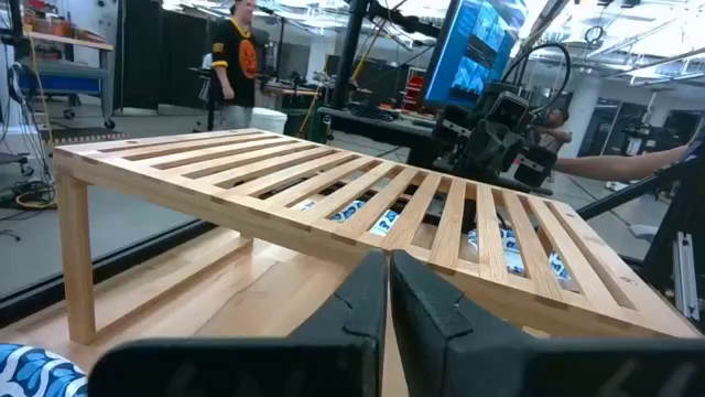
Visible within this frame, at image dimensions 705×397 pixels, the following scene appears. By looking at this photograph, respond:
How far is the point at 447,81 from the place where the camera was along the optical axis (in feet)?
3.407

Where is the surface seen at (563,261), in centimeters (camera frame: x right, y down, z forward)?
(13.5, 3.9, 23.1)

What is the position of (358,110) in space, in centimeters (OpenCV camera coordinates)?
(1.1, -33.1, 129.3)

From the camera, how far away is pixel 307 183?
0.905 ft

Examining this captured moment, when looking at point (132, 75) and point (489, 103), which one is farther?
point (132, 75)

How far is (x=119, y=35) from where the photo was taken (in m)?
4.441

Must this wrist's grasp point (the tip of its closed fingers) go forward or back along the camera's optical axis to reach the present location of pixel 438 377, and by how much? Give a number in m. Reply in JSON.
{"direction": "back", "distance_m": 0.048}

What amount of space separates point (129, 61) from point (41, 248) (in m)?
3.710

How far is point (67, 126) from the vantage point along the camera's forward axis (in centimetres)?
387.0

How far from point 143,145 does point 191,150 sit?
0.122 ft

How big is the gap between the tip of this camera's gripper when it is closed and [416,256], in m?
0.084

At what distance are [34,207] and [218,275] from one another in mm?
2617

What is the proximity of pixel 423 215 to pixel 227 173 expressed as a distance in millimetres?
147

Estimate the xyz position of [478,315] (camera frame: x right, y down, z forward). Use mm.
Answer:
(22, 21, 65)

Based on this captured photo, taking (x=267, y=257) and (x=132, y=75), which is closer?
(x=267, y=257)

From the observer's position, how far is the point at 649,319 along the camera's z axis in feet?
0.566

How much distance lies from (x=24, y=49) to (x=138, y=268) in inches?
139.71

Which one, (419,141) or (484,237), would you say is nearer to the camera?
(484,237)

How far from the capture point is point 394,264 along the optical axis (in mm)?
93

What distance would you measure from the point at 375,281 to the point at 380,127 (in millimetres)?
1151

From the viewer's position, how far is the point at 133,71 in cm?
470.1

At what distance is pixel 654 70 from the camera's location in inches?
170.13

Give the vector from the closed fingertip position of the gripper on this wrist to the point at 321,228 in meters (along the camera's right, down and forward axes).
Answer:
(-0.030, -0.004, 0.093)

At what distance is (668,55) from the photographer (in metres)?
4.264

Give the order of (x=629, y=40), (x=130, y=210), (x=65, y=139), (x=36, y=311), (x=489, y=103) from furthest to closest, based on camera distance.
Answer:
(x=629, y=40) → (x=65, y=139) → (x=130, y=210) → (x=489, y=103) → (x=36, y=311)

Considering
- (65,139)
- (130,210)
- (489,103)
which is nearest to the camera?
(489,103)

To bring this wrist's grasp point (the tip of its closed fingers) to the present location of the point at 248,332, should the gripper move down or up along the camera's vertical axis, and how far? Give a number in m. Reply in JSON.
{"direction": "down", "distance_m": 0.109}
